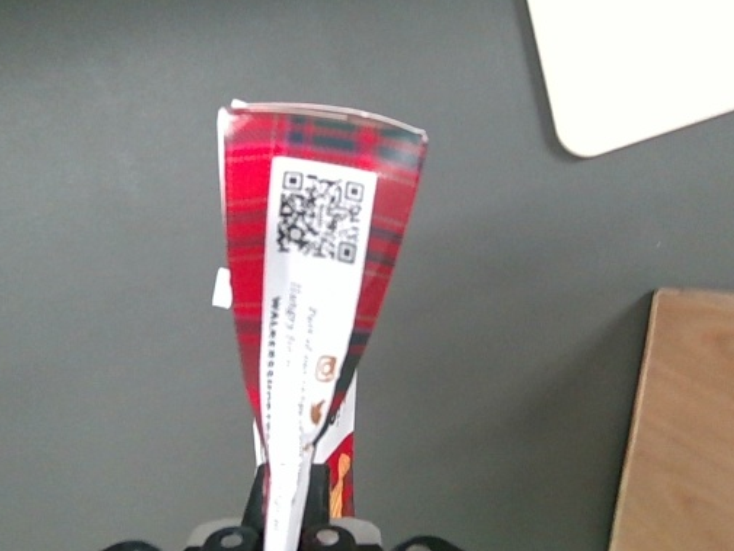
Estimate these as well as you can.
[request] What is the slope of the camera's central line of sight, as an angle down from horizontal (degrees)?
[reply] 77 deg.
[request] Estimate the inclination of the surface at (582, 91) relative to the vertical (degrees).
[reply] 90 deg.
